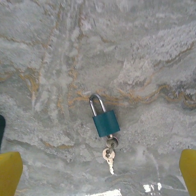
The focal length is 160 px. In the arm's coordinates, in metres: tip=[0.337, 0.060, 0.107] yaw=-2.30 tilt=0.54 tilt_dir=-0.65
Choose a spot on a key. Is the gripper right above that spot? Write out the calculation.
Key: at (111, 141)
Going straight down, the gripper lands at: (104, 136)
Gap right in the picture: about 0.007 m
Gap up in the picture: about -0.007 m
Picture right, in the arm's axes = (cos(yaw), sin(yaw)) = (cos(-2.30), sin(-2.30)) = (-0.666, -0.746)
Picture up, in the arm's axes = (-sin(yaw), cos(yaw)) = (0.746, -0.666)
Move = gap right * picture right + gap up * picture up = 0.007 * (-0.666, -0.746) + (-0.007) * (0.746, -0.666) = (-0.010, -0.001) m
Goal = tip + move = (0.337, 0.060) + (-0.010, -0.001) = (0.327, 0.059) m
Distance to move = sqrt((-0.010)^2 + (-0.001)^2) = 0.010 m
Lined up (within 0.02 m)? 0.010 < 0.02, so yes
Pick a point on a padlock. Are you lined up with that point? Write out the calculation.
Padlock: at (106, 123)
Going straight down, the gripper lands at: (104, 136)
Gap right in the picture: about 0.002 m
Gap up in the picture: about 0.014 m
Picture right, in the arm's axes = (cos(yaw), sin(yaw)) = (cos(-2.30), sin(-2.30)) = (-0.666, -0.746)
Picture up, in the arm's axes = (-sin(yaw), cos(yaw)) = (0.746, -0.666)
Move = gap right * picture right + gap up * picture up = 0.002 * (-0.666, -0.746) + 0.014 * (0.746, -0.666) = (0.009, -0.011) m
Goal = tip + move = (0.337, 0.060) + (0.009, -0.011) = (0.346, 0.049) m
Distance to move = sqrt(0.009^2 + (-0.011)^2) = 0.014 m
Lined up (within 0.02 m)? 0.014 < 0.02, so yes
